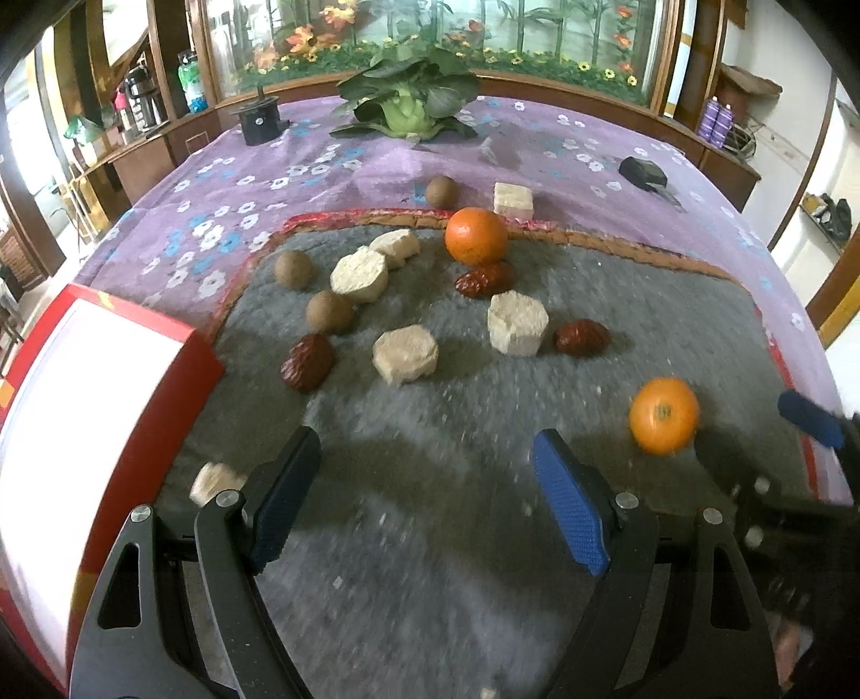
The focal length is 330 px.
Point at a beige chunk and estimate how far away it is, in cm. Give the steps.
Position in the image: (517, 321)
Opposite edges: (487, 314), (543, 334)
Size in the image = sqrt((543 - 487)^2 + (334 - 314)^2) = 59 px
Actual size ≈ 2.7 cm
Distance = focal length * actual size / size in the image = 330 * 2.7 / 59 = 15.1 cm
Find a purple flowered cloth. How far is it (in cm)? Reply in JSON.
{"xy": [171, 256], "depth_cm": 21.7}
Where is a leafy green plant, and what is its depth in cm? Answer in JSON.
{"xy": [413, 88], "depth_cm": 27.2}
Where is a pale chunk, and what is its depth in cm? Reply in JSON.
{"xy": [359, 277], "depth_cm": 15.9}
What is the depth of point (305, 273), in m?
0.168
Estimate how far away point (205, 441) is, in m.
0.123
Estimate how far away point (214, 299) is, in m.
0.185
